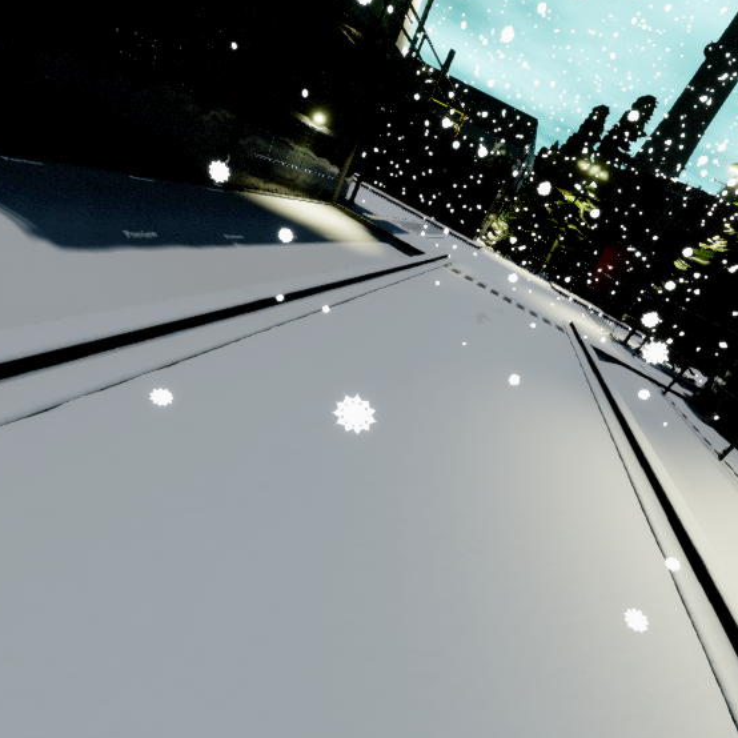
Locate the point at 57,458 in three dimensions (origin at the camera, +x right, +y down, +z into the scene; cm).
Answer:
(-227, 67, 319)

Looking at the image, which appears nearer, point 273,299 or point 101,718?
point 101,718

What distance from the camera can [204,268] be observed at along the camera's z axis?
8053mm

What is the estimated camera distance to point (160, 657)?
93.1 inches

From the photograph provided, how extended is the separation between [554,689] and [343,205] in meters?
20.3

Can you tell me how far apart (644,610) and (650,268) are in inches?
1697

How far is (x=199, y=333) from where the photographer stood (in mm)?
5389

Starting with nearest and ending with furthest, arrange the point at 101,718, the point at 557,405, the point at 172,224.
the point at 101,718 → the point at 172,224 → the point at 557,405

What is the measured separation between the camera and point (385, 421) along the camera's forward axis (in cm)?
562

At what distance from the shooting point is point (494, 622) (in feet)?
11.5

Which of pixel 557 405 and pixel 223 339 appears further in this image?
pixel 557 405

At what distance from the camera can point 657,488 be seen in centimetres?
734

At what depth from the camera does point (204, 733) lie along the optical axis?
2147mm

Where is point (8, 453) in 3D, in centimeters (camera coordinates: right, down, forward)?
(-252, 60, 307)

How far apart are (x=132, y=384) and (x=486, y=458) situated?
447cm

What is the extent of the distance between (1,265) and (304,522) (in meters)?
4.76

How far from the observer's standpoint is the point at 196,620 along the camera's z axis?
2.60 metres

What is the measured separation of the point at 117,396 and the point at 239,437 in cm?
113

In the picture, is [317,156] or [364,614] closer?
[364,614]

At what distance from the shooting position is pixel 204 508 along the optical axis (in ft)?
10.9

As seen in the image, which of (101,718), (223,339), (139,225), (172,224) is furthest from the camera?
(172,224)

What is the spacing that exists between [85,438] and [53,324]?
4.18ft

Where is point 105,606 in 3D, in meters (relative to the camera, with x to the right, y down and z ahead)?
(-1.52, 1.38, 2.47)
